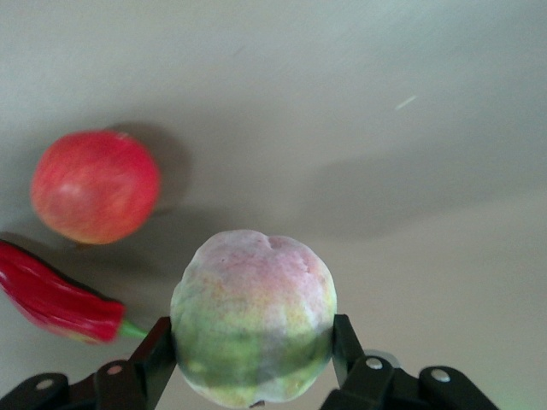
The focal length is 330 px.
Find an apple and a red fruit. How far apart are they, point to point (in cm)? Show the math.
Apple: at (253, 302), depth ≈ 12.5 cm
Red fruit: at (96, 181), depth ≈ 19.9 cm
Gap across the image ≈ 11.2 cm
Depth gap = 19.9 - 12.5 = 7.4 cm
Distance = sqrt(gap across the image^2 + depth gap^2) = sqrt(11.2^2 + 7.4^2) = 13.4 cm
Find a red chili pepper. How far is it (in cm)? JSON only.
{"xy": [55, 302], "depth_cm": 27.4}
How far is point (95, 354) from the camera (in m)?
0.329
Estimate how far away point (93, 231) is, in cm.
21.1
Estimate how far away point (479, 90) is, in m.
0.244
